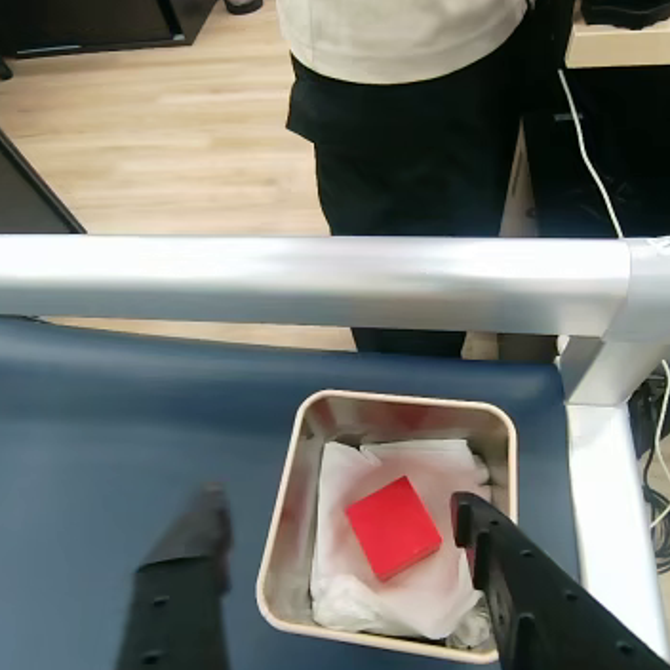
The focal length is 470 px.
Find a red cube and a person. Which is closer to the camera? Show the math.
Red cube: at (394, 528), depth ≈ 17.2 cm
Person: at (402, 19), depth ≈ 42.0 cm
Depths: 17.2 < 42.0
Closer: red cube
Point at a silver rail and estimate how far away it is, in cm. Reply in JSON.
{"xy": [252, 280], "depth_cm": 18.4}
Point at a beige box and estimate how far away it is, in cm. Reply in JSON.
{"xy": [280, 549], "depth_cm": 15.8}
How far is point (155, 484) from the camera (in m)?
0.241
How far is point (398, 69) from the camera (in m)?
0.452
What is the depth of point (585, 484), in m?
0.222
